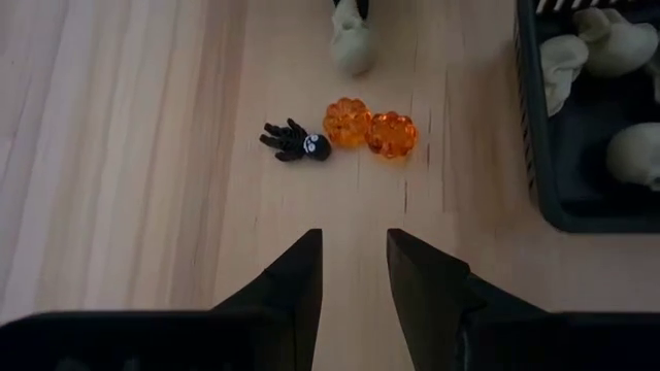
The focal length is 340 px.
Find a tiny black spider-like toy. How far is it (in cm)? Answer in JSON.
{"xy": [296, 144], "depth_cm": 15.9}
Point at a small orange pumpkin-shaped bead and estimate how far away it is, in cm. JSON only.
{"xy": [390, 135], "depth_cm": 14.8}
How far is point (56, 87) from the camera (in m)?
0.223
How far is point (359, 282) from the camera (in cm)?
14.9
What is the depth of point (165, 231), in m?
0.178
